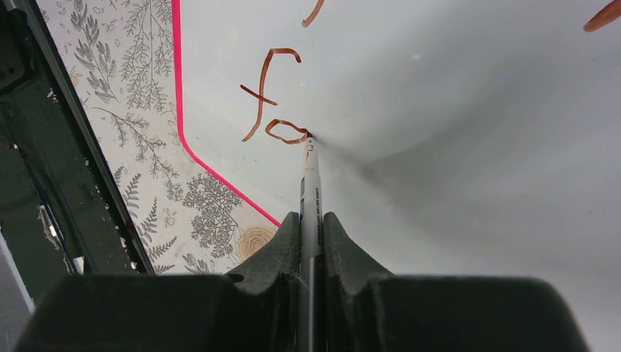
Estimate depth: the spot at pixel (425,178). Give it in millimeters. No need to be exact.
Answer: 181 mm
Distance between the spot at pixel (211,138) and the spot at pixel (263,174) please
Give it in millimeters. No need to be exact.
Answer: 52 mm
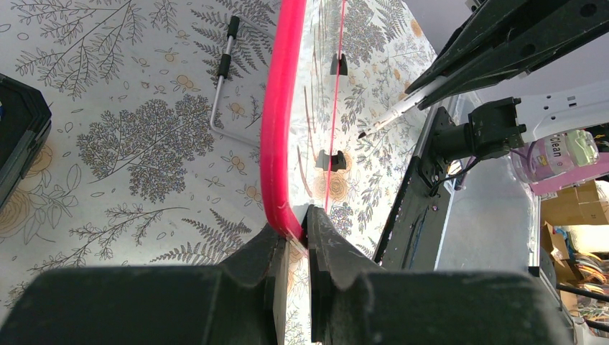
Estimate depth: the spot at pixel (122,32). Give it in millimeters. No need to be exact.
Answer: 279 mm
Distance between the spot at pixel (518,252) and the spot at pixel (562,236) please
Give it in millimeters. No need to be exact.
Answer: 2758 mm
